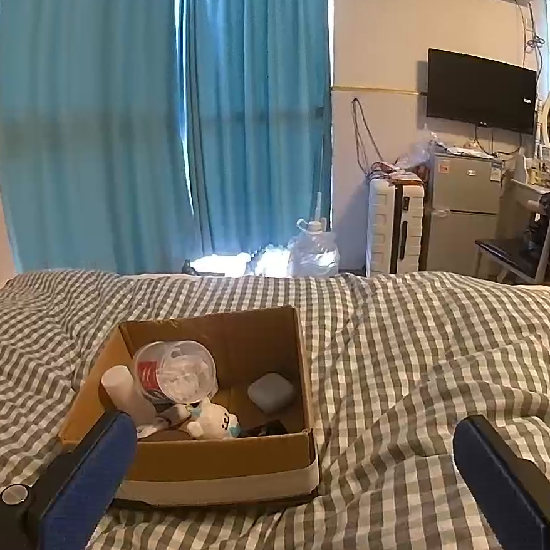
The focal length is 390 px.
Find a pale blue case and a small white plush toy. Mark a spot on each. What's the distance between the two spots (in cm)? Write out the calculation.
Pale blue case: at (272, 391), depth ~ 43.8 cm
Small white plush toy: at (213, 420), depth ~ 36.2 cm
Difference across the image ~ 5.6 cm
Depth difference = 43.8 - 36.2 = 7.6 cm
Distance = sqrt(difference across the image**2 + depth difference**2) = sqrt(5.6**2 + 7.6**2) = 9.4 cm
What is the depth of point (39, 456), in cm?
31.7
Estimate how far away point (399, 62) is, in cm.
194.5
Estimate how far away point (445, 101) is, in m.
1.953
